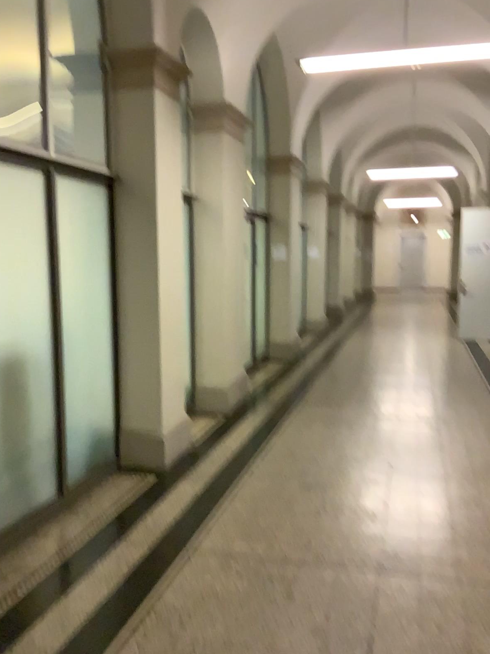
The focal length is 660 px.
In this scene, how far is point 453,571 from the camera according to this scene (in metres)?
3.49

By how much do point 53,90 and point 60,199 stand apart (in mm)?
642

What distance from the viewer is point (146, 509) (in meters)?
4.36

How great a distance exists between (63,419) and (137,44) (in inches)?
105

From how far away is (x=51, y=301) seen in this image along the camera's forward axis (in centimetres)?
398

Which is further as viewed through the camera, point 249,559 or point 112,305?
point 112,305

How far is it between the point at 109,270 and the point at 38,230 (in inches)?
39.8

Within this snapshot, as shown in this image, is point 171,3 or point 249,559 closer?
point 249,559

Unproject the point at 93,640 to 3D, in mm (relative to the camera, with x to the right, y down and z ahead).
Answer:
(-654, 1355, 2843)

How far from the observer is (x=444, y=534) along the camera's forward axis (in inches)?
156

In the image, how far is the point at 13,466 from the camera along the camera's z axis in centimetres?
366

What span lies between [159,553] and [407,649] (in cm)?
150

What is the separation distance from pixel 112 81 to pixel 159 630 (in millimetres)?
3672

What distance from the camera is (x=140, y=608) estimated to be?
122 inches

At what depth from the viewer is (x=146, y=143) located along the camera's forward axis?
4756 millimetres

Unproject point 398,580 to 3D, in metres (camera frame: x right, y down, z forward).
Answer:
(0.79, 1.31, 3.38)

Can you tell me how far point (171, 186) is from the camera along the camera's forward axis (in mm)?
4946

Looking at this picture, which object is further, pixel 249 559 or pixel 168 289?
pixel 168 289

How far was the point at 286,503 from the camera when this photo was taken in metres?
4.44

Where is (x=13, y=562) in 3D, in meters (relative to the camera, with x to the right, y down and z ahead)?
(-1.24, 1.26, 3.52)

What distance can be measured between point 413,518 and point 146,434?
2031 mm
